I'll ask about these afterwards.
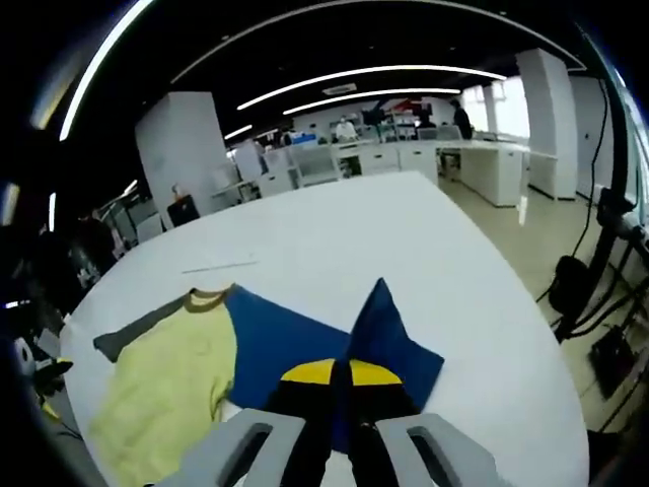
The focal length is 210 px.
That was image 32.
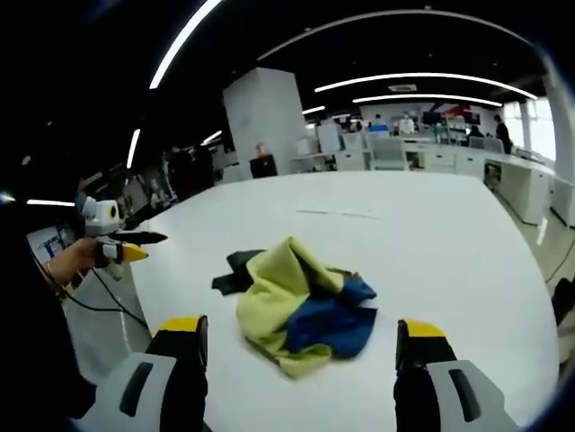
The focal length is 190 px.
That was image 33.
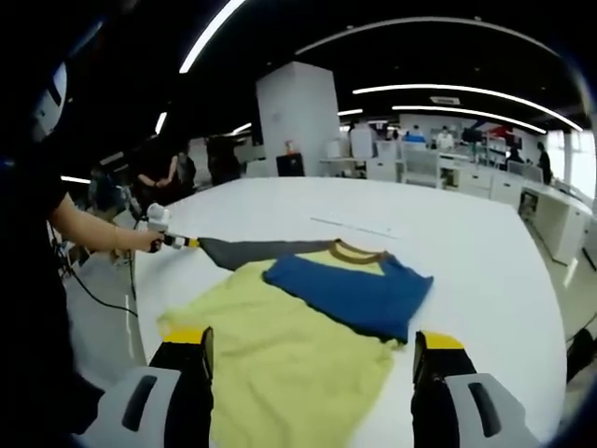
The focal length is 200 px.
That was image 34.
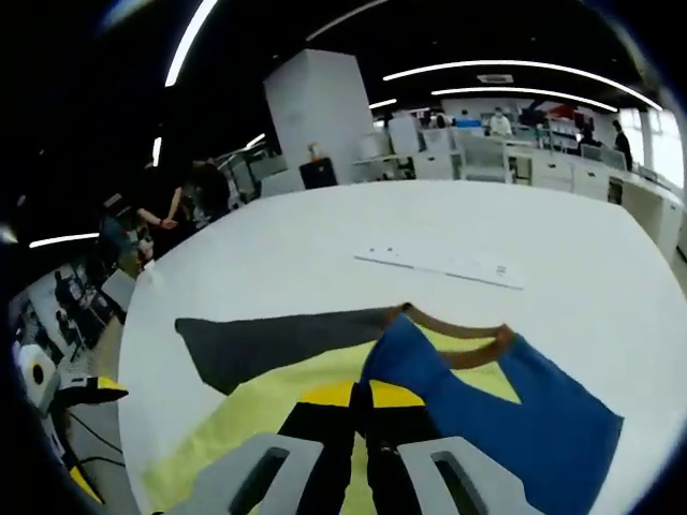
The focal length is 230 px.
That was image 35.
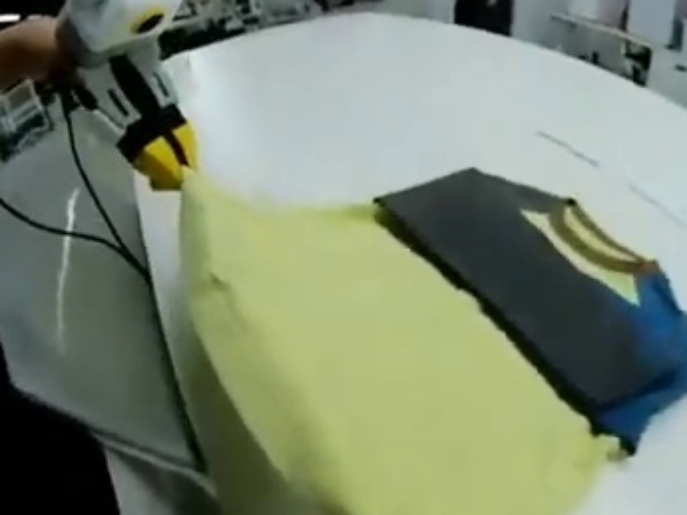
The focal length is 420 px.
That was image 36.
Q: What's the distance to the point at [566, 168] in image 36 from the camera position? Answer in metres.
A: 0.50 m.
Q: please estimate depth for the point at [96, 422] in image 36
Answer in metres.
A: 0.21 m.
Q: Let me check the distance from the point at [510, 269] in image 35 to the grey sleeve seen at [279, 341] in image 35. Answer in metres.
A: 0.35 m.
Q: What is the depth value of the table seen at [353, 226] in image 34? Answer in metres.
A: 0.56 m.
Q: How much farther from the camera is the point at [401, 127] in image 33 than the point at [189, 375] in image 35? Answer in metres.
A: 4.18 m.
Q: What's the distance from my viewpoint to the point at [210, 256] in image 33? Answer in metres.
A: 0.51 m.
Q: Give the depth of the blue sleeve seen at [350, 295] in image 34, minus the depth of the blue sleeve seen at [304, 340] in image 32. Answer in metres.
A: 0.07 m.
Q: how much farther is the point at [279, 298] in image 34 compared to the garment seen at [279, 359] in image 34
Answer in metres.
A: 0.11 m.
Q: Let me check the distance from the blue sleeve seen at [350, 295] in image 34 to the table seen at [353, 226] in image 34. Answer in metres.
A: 0.29 m.
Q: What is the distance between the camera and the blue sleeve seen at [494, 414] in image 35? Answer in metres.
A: 0.13 m.
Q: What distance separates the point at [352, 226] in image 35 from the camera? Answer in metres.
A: 0.57 m.
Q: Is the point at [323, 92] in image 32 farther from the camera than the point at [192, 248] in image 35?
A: Yes.
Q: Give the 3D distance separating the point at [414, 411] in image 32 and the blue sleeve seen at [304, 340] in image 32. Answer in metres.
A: 0.19 m.
